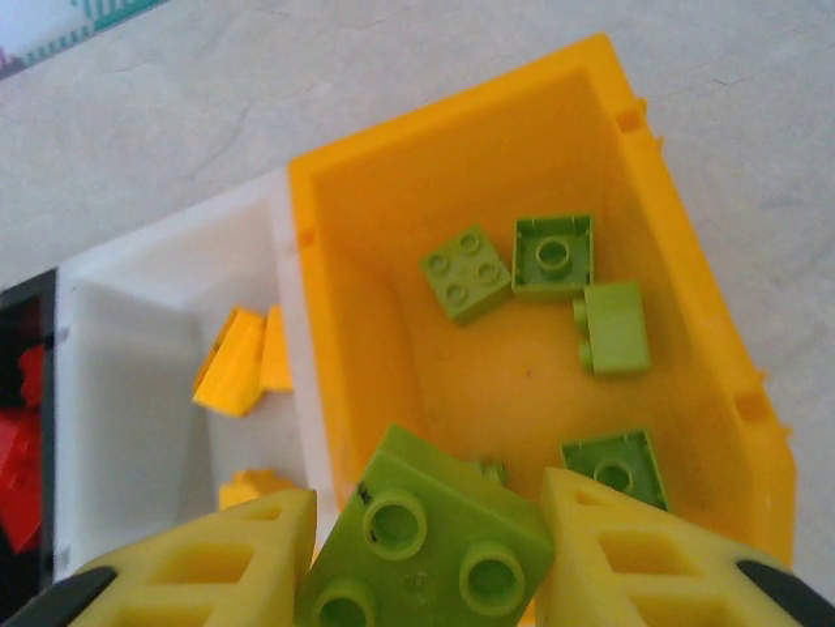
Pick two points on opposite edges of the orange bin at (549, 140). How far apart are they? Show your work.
Real size ≈ 12.0 cm
Edge pixels: (330, 446), (716, 288)
Apparent size = √((716 − 330)² + (446 − 288)²) = 417 px
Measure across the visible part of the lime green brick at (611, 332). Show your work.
Real size ≈ 3.3 cm
Edge pixels: (604, 283), (617, 373)
Apparent size = √((617 − 604)² + (373 − 283)²) = 91 px
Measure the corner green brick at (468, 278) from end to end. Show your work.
Real size ≈ 3.4 cm
Edge pixels: (447, 243), (488, 310)
Apparent size = √((488 − 447)² + (310 − 243)²) = 79 px
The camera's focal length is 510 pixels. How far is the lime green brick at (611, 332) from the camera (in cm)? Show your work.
Depth = focal length × real size ÷ apparent size = 510 × 3.3 ÷ 91 = 18.5 cm
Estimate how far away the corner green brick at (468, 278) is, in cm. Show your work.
Depth = focal length × real size ÷ apparent size = 510 × 3.4 ÷ 79 = 21.9 cm
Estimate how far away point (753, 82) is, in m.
0.218
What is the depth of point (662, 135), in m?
0.227
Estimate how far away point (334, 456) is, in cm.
16.0
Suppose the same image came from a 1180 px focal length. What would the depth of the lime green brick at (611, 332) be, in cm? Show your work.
Depth = focal length × real size ÷ apparent size = 1180 × 3.3 ÷ 91 = 42.8 cm
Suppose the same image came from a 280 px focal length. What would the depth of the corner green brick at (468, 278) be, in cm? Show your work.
Depth = focal length × real size ÷ apparent size = 280 × 3.4 ÷ 79 = 12.1 cm
